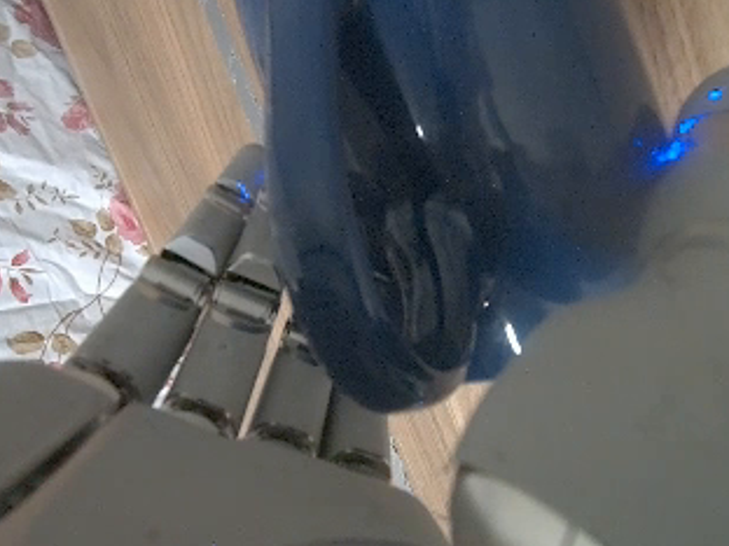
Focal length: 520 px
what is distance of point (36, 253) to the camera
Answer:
48.8 cm.
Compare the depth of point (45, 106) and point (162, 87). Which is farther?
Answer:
Point (45, 106).
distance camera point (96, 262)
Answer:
52.3 cm.
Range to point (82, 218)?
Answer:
52.4 cm.
